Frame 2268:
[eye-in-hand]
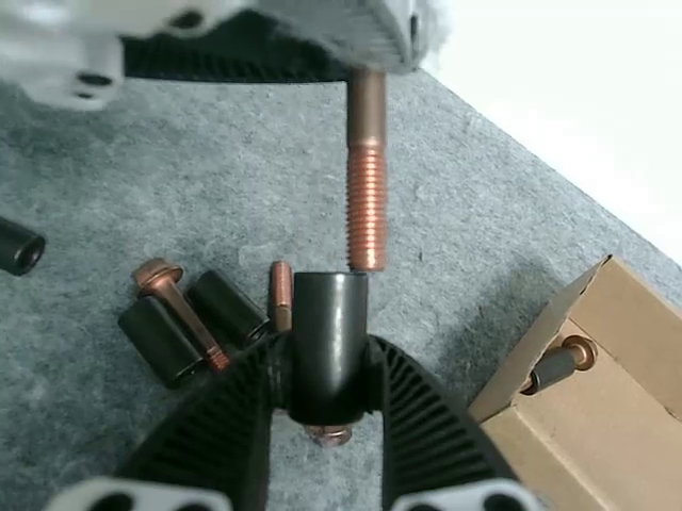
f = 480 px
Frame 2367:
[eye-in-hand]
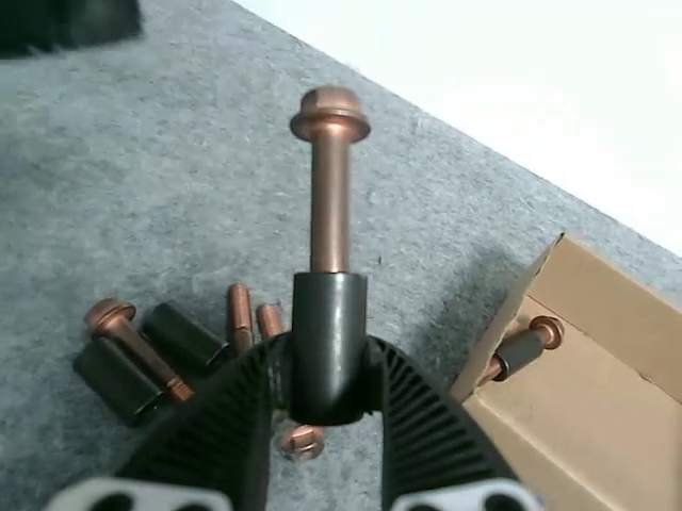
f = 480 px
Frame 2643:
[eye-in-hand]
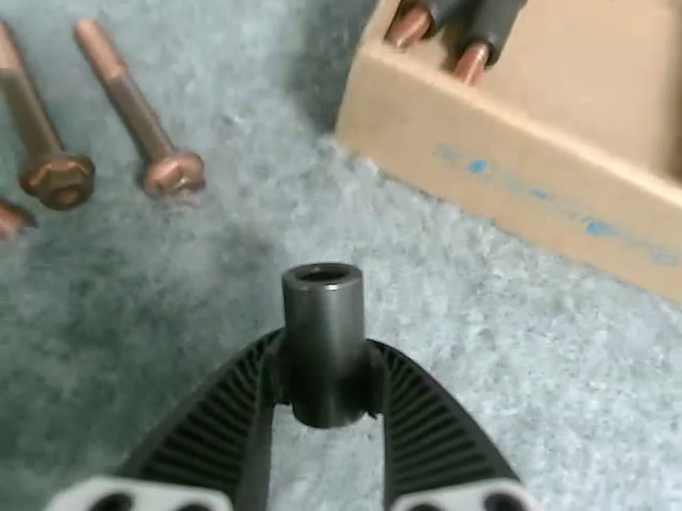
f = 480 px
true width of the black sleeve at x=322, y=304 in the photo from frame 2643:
2 centimeters.
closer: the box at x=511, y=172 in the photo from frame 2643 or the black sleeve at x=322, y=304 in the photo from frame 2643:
The black sleeve.
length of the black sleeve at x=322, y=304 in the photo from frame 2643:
4 centimeters.
